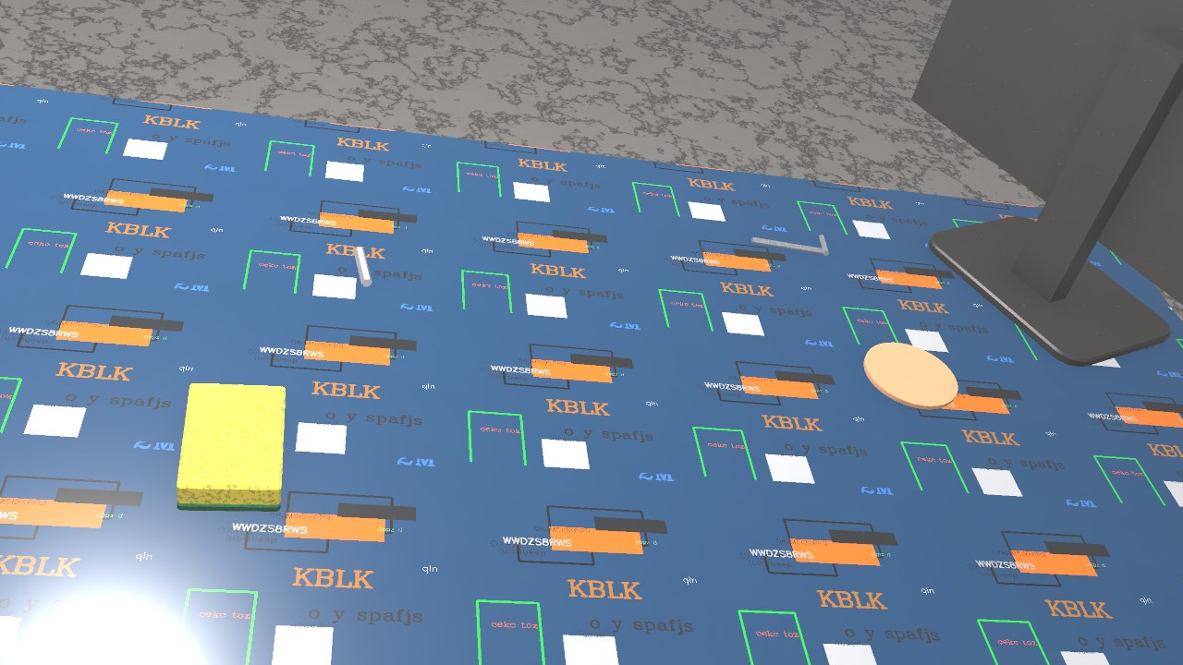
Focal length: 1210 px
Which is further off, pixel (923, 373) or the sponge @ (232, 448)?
pixel (923, 373)
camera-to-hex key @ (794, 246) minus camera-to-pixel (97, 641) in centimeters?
approximately 49.7 centimeters
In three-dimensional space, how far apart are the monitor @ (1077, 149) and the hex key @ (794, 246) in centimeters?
approximately 28.4 centimeters
